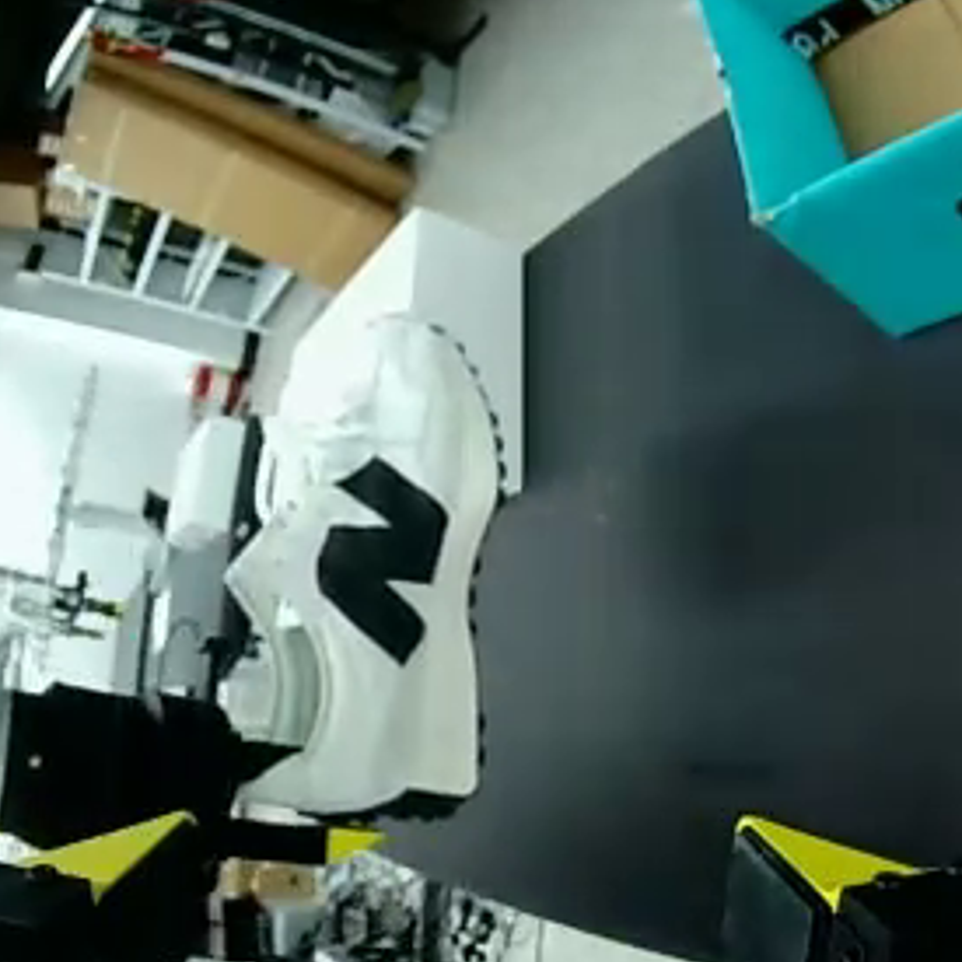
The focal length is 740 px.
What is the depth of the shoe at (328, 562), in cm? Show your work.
True size ≈ 12.4 cm
Opposite edges: (240, 556), (474, 573)
Apparent size = √((474 - 240)² + (573 - 556)²) = 235 px
Distance = focal length × true size / apparent size = 740 × 12.4 / 235 = 39.0 cm
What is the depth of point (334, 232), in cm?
349.3
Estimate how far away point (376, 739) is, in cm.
35.2
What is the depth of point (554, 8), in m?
2.47
